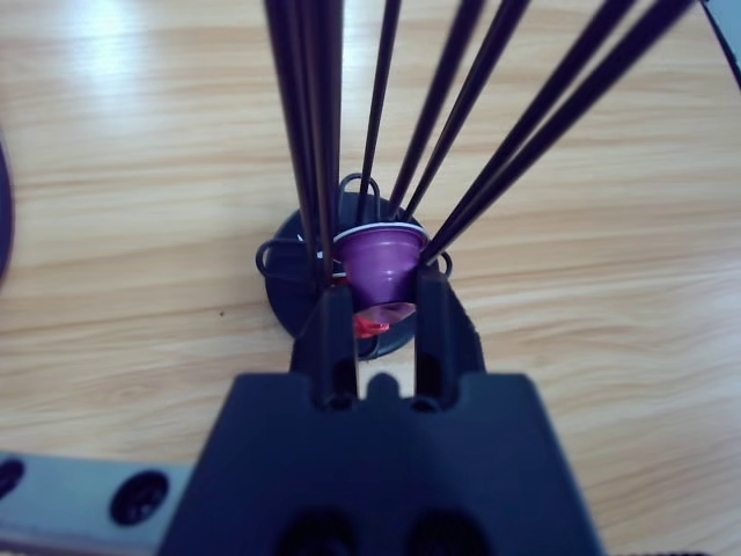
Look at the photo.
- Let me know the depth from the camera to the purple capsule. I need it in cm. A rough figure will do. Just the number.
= 12
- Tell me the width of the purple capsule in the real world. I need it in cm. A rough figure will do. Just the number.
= 3
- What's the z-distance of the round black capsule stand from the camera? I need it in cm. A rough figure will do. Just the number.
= 22
